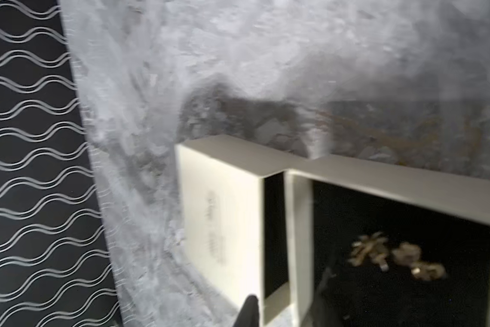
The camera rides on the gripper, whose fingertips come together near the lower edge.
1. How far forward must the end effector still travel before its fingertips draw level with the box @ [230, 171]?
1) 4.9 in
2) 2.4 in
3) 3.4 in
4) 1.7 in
2) 2.4 in
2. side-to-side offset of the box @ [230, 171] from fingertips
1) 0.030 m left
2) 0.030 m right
1) 0.030 m left
